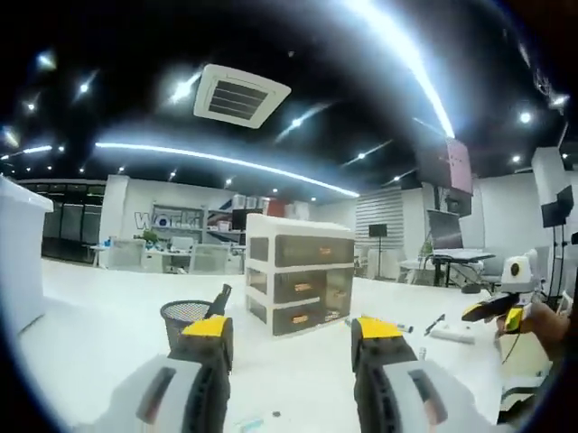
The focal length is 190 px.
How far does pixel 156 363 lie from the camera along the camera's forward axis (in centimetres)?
4.7

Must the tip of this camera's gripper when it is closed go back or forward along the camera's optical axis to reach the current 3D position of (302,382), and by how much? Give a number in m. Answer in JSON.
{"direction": "forward", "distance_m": 0.071}

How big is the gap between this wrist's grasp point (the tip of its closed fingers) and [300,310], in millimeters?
259

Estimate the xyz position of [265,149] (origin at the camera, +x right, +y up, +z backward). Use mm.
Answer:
(-529, 1560, -3432)

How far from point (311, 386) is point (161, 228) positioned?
520.1cm

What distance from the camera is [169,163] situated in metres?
3.658

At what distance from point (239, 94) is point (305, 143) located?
1831 millimetres

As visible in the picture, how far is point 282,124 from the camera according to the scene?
2690mm

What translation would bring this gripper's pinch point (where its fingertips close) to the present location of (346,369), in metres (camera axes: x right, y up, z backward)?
(0.084, -0.159, -0.098)

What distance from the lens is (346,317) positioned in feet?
1.435

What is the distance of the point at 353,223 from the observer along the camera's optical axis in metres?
5.666

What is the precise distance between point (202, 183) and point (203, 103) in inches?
140.30

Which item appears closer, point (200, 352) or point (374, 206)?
point (200, 352)

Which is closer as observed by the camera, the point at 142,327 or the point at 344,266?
the point at 142,327

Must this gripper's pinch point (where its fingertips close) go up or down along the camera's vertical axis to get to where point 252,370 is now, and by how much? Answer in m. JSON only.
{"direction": "down", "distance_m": 0.155}

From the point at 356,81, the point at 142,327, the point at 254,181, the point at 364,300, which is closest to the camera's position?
the point at 142,327

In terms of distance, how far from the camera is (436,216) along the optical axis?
2.670 ft

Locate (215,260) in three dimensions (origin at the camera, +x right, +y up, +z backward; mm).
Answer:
(-834, -328, -1932)

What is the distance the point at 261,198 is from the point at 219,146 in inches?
100.56

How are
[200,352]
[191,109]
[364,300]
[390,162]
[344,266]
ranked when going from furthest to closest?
[390,162], [191,109], [364,300], [344,266], [200,352]

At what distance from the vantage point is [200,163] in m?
3.894

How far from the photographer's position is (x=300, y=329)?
0.354 meters

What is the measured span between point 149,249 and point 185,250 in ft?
2.542

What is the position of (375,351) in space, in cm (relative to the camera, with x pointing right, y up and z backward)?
(3.4, -4.9, -6.1)

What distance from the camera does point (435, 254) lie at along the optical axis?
72.6 centimetres

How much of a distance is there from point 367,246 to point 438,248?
4698 millimetres
